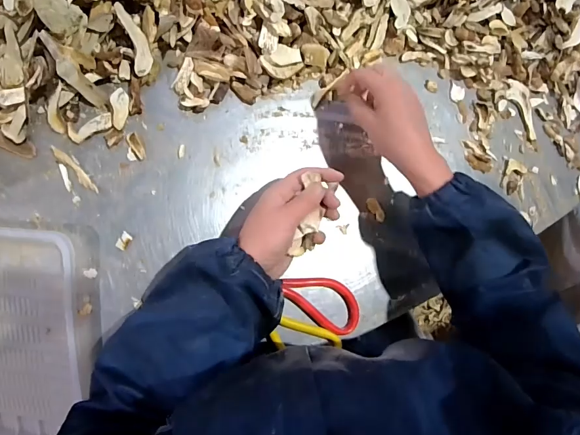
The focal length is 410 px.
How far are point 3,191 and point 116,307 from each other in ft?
0.62

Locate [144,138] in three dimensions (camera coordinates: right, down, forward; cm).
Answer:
(-15.9, -8.4, 41.6)

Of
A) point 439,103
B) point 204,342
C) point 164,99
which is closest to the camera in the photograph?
point 204,342

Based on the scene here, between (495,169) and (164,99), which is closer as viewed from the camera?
(164,99)

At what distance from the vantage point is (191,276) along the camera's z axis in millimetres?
370

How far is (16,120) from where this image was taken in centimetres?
36.8

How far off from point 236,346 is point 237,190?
0.546 ft

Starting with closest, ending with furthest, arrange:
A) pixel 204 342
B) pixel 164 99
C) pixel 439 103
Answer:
pixel 204 342, pixel 164 99, pixel 439 103

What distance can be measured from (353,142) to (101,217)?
302mm

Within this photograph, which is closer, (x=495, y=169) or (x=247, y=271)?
(x=247, y=271)

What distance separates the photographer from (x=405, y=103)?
37.6cm

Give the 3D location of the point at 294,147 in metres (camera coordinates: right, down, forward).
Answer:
(0.004, -0.079, 0.457)

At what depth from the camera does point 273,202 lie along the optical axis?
0.39m

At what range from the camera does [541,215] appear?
1.812ft

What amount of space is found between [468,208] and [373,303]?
0.573 feet

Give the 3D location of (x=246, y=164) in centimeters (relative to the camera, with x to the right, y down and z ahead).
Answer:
(-4.8, -5.8, 44.2)

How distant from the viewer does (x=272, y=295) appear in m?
0.37

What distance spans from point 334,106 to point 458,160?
0.19 m

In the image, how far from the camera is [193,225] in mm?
425

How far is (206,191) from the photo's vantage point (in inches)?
16.92

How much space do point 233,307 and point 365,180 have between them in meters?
0.22

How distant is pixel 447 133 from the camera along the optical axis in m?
0.51

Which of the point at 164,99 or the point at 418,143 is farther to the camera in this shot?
the point at 164,99
